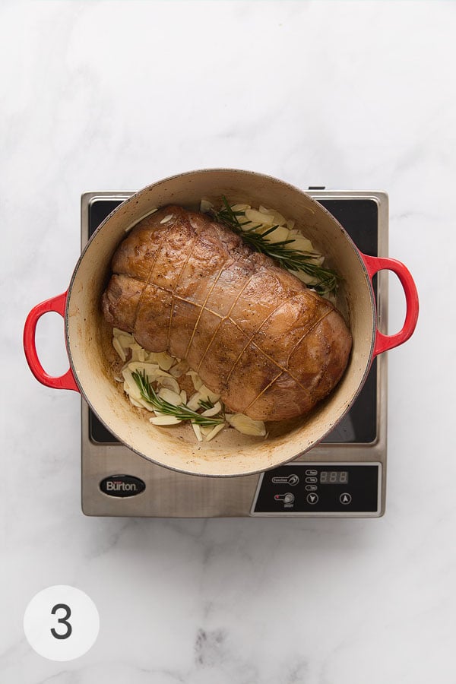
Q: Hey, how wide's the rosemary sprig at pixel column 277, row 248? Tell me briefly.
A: roughly 0.026 m
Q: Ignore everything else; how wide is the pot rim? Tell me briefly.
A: My estimate is 0.280 m.
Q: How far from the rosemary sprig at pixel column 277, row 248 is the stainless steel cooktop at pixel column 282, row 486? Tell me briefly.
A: About 0.244 m apart.
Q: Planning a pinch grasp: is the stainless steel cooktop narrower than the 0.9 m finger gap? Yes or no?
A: yes
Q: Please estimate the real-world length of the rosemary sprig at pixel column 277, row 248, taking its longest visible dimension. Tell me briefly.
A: Looks like 0.147 m.
